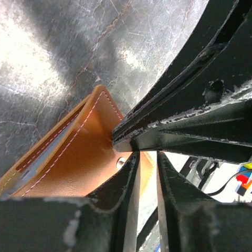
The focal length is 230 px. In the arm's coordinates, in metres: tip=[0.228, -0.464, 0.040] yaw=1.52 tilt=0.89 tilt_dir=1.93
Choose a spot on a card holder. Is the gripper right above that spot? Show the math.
Card holder: pixel (77, 152)
Going straight down, the gripper lands at: (117, 138)
Offset right in the picture ≈ -0.040 m
Offset up in the picture ≈ 0.019 m (measured in the arm's xy plane; from this camera angle, the point appears below the landing spot)
Picture right, in the arm's axes = (cos(yaw), sin(yaw)) = (cos(1.52), sin(1.52)) = (0.051, 0.999)
Picture up, in the arm's axes = (-sin(yaw), cos(yaw)) = (-0.999, 0.051)
Move = offset right · picture right + offset up · picture up = -0.040 · (0.051, 0.999) + 0.019 · (-0.999, 0.051) = (-0.021, -0.039) m
Goal = tip + move = (0.228, -0.464) + (-0.021, -0.039) = (0.207, -0.503) m
Distance to move = √((-0.021)² + (-0.039)²) = 0.044 m
Lined up (within 0.02 m)? 0.044 ≥ 0.02, so no
